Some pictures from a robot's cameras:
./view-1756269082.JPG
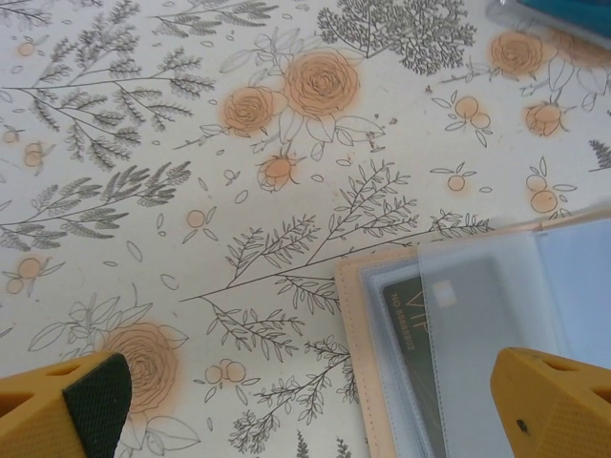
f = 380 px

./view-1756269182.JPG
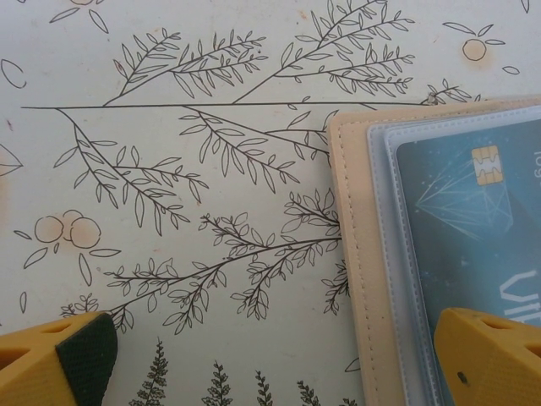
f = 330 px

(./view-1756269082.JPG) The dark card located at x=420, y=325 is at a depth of 16.5 cm.
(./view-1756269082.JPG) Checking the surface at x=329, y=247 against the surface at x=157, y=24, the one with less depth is the surface at x=329, y=247.
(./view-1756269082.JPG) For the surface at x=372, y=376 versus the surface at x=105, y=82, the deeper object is the surface at x=105, y=82.
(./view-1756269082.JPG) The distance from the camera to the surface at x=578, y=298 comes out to 17.1 cm.
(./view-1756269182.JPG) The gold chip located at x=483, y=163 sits 9.7 cm from the camera.
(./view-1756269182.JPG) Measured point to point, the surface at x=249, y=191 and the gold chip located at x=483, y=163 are 7.0 cm apart.
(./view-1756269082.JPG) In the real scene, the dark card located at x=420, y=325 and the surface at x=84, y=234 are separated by 17.3 cm, point to point.
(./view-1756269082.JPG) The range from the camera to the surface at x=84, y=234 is 19.4 cm.
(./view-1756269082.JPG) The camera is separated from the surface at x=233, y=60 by 20.9 cm.
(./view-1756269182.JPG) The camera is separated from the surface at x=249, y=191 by 10.4 cm.
